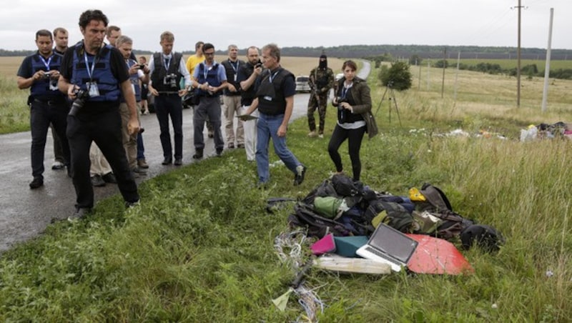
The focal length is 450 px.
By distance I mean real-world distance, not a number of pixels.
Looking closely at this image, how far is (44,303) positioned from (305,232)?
2.53 m

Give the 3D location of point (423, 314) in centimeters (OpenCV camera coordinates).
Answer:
(94, 104, 309)

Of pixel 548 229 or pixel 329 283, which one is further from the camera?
pixel 548 229

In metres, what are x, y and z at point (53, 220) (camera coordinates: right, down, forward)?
(-2.56, 0.65, 4.99)

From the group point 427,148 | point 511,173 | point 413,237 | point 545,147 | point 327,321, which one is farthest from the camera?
point 427,148

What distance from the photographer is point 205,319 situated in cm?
315

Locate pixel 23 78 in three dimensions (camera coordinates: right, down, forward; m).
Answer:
(-3.69, -1.17, 6.39)

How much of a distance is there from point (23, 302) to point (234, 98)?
22.4 ft

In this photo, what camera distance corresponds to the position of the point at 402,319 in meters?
3.05

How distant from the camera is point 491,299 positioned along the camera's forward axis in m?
3.45

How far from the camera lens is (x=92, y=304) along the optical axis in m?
2.93

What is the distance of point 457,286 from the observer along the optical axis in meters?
3.66

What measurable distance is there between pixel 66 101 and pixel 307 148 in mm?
5014

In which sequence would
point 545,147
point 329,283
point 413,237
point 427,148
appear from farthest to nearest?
point 427,148 → point 545,147 → point 413,237 → point 329,283

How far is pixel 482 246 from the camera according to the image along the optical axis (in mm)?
4359

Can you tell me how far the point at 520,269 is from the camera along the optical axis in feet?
12.9

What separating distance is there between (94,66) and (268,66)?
2.44 metres

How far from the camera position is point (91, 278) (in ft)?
10.1

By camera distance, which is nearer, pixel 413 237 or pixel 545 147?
pixel 413 237

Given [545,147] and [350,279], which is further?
[545,147]

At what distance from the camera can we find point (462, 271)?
12.6 feet

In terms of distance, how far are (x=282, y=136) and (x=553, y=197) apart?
3543mm

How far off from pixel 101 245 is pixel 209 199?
1615 mm
